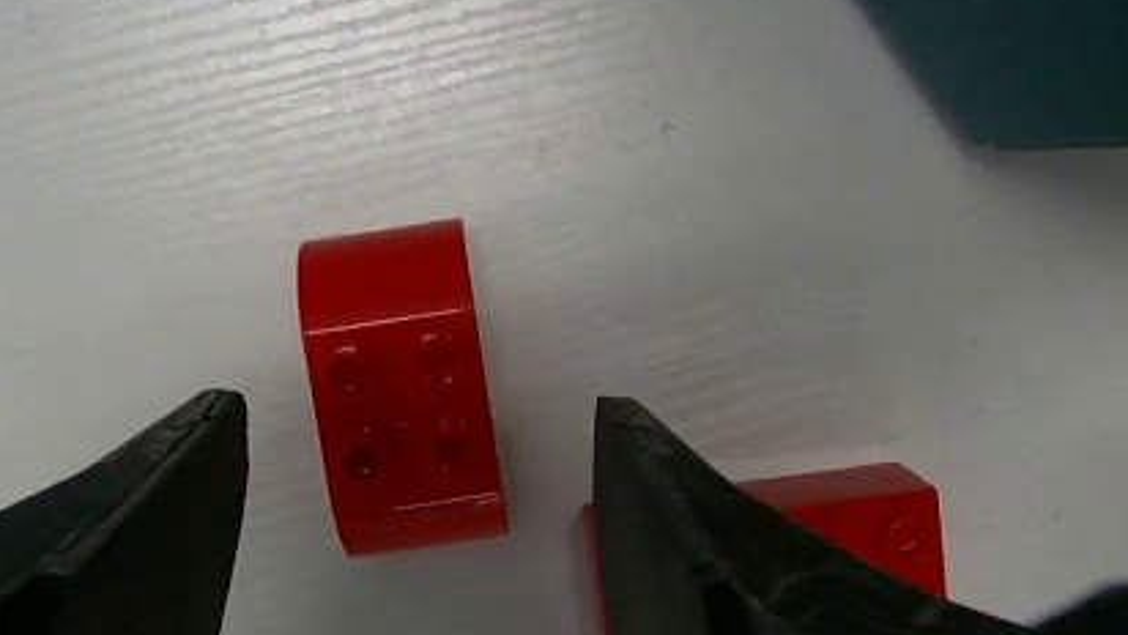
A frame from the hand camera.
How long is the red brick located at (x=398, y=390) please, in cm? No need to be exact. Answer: 6 centimeters
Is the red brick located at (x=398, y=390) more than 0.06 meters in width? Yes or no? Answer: no
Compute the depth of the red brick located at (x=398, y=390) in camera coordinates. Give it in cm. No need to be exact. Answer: 20 centimeters
